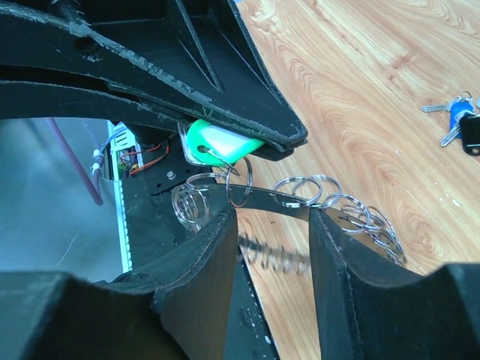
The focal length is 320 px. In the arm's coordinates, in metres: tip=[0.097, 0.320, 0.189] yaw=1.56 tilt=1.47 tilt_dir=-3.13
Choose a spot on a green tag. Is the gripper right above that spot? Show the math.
Green tag: at (229, 144)
Where the gripper would land: (314, 303)
Offset right in the picture ≈ -0.002 m
Offset up in the picture ≈ 0.012 m
Picture right, in the arm's axes = (cos(yaw), sin(yaw)) = (cos(1.56), sin(1.56)) = (0.011, 1.000)
Picture up, in the arm's axes = (-sin(yaw), cos(yaw)) = (-1.000, 0.011)
Move = offset right * picture right + offset up * picture up = -0.002 * (0.011, 1.000) + 0.012 * (-1.000, 0.011) = (-0.012, -0.002) m
Target = tip + move = (0.097, 0.320) + (-0.012, -0.002) = (0.085, 0.318) m
Length of the move = sqrt((-0.012)^2 + (-0.002)^2) = 0.012 m
Lined up (within 0.02 m)? 0.012 < 0.02, so yes
